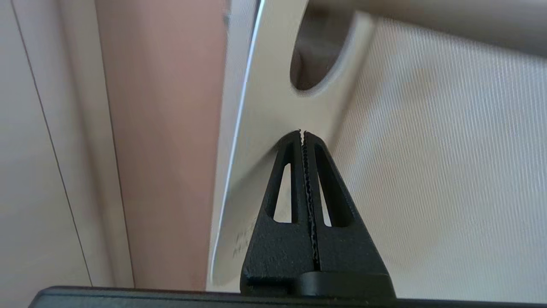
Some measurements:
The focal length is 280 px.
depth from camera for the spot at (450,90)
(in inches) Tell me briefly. The spot at (450,90) sits 5.4 inches from the camera.
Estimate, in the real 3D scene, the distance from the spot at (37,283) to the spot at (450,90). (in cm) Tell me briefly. The spot at (37,283) and the spot at (450,90) sit about 65.9 centimetres from each other.
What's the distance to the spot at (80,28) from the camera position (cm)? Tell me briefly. The spot at (80,28) sits 41.7 centimetres from the camera.
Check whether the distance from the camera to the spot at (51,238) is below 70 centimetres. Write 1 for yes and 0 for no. 1
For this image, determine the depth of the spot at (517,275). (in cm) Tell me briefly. In camera coordinates, the spot at (517,275) has a depth of 14.9 centimetres.
